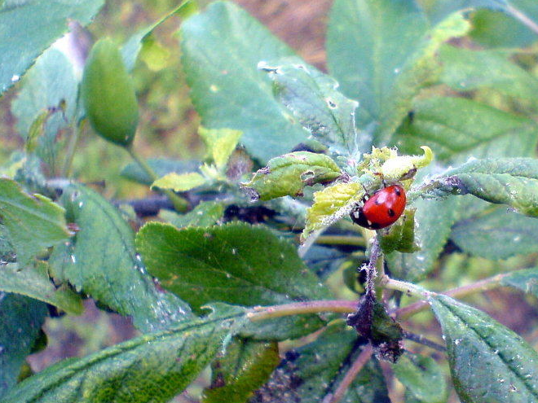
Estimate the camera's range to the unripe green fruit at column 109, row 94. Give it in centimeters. 11.4
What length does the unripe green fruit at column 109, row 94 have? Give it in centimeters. 1.6
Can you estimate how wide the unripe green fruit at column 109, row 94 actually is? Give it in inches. 0.3
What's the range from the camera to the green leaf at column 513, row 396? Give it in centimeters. 9.4
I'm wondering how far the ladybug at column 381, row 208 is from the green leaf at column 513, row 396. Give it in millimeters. 30
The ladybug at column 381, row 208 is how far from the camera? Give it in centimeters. 8.3
